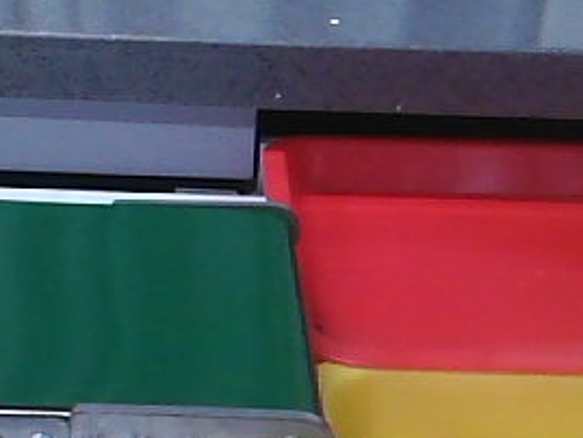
Operator: Depth to the point at (96, 384), please. Answer in cm. Digits only.
Robot: 32.8
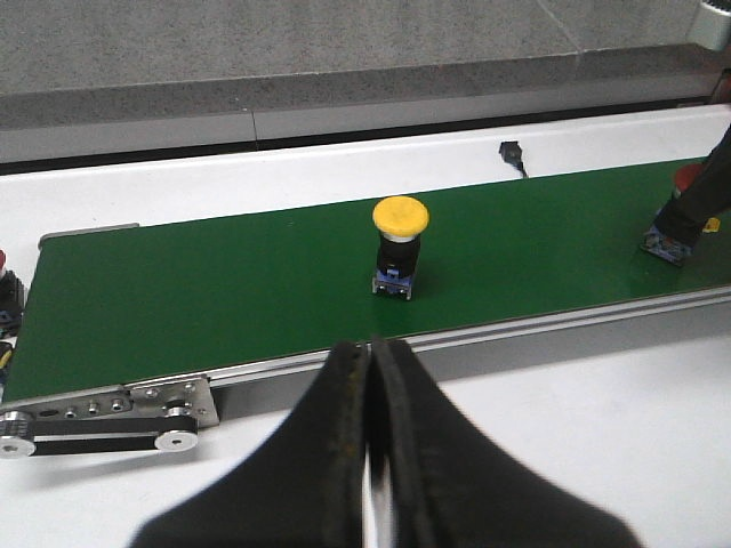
Operator: Depth to the point at (643, 225), please. Answer in cm. Digits only.
Robot: 47.3
